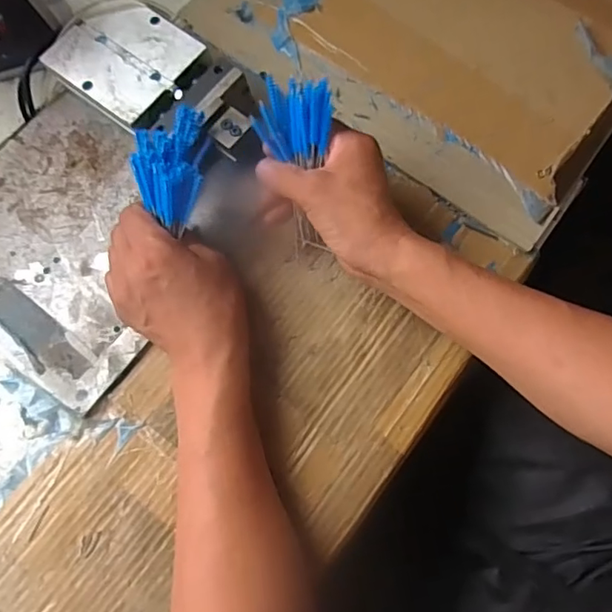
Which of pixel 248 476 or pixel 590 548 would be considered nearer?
pixel 248 476

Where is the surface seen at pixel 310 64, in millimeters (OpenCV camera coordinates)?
(6, -230, 489)

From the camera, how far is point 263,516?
0.365 m

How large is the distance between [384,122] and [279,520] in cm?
33.9

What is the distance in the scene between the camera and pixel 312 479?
40.4 centimetres

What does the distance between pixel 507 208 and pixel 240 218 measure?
233 mm

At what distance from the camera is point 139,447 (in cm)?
42.9

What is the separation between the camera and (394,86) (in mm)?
475

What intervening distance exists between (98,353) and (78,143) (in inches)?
7.65

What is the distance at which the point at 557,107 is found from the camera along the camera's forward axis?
0.451m

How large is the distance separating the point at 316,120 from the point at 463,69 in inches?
7.67

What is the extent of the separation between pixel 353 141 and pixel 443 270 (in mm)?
114

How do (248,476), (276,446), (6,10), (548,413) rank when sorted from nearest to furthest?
(548,413) → (248,476) → (276,446) → (6,10)

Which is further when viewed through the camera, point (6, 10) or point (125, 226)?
point (6, 10)

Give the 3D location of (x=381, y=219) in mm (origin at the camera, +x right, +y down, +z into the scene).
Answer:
(52, -59, 348)

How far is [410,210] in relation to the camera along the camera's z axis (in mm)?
442

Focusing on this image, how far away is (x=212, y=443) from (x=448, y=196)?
10.83 inches

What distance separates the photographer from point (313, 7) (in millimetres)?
505

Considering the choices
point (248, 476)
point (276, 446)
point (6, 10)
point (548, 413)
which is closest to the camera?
point (548, 413)

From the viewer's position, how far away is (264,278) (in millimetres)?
443

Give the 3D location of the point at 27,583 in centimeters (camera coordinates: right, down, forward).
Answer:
(-19.5, 19.6, 41.4)

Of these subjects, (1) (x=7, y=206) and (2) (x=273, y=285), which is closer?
(2) (x=273, y=285)

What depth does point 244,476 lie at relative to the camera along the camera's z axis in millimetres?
367
